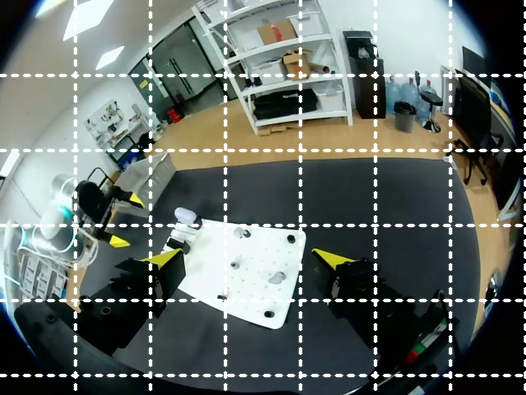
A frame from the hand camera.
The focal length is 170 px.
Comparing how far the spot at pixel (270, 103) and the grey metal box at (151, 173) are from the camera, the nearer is the grey metal box at (151, 173).
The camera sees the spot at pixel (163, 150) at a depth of 318.7 cm.
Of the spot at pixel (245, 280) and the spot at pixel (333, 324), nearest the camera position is the spot at pixel (333, 324).
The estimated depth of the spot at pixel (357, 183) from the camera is 28.9 cm.
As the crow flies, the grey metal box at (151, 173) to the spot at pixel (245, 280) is 43.7 cm.
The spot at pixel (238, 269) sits 26.5 cm from the camera.
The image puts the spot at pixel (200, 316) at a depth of 23.0 cm.
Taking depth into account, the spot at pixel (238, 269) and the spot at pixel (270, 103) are 193.3 cm apart.
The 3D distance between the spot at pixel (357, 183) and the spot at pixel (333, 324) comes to 24.7 cm.
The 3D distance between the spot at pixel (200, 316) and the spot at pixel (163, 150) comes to 360.7 cm.
